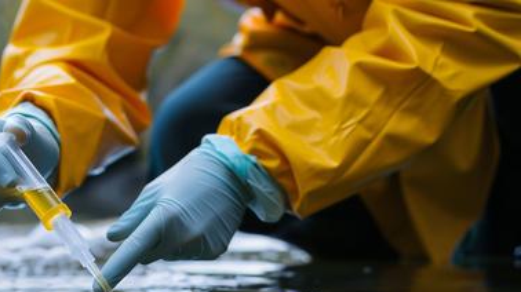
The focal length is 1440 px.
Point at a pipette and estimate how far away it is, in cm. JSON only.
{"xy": [47, 203], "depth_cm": 115.1}
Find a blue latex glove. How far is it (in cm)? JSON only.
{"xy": [192, 208], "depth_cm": 116.6}
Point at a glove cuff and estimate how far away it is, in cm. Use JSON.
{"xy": [248, 176], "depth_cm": 119.7}
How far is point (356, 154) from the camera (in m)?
1.20
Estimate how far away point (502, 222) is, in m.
1.55
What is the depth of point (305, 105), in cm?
121.0
